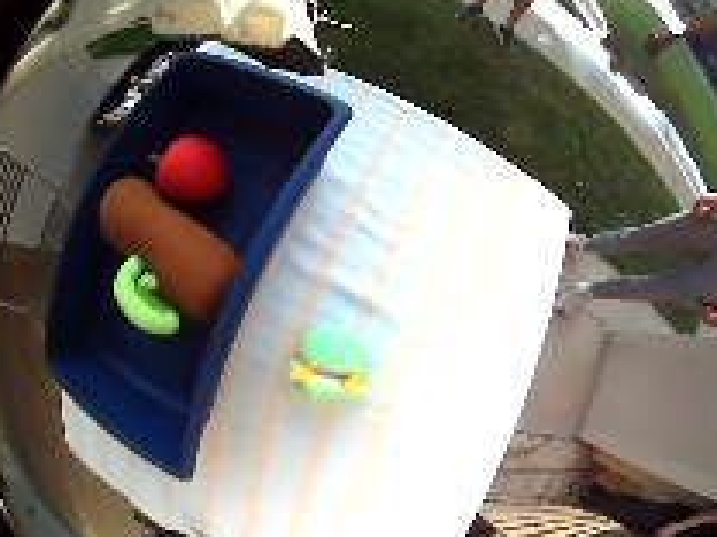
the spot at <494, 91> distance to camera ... 1235 millimetres
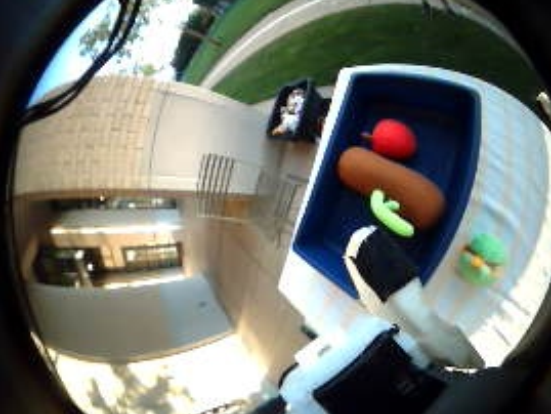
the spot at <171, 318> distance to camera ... 2424 millimetres
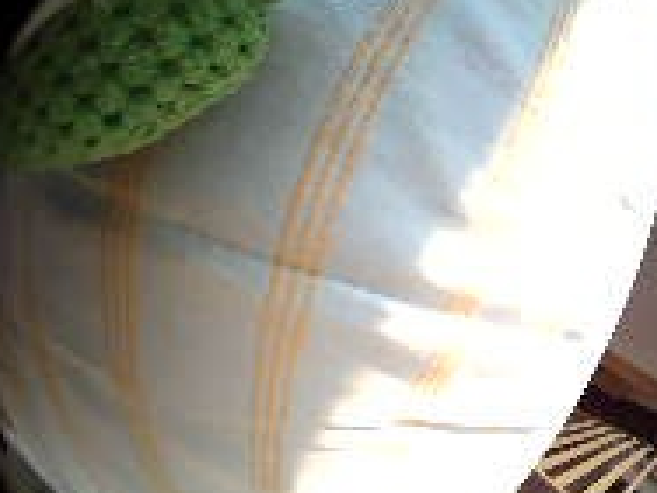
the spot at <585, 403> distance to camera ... 1019 millimetres
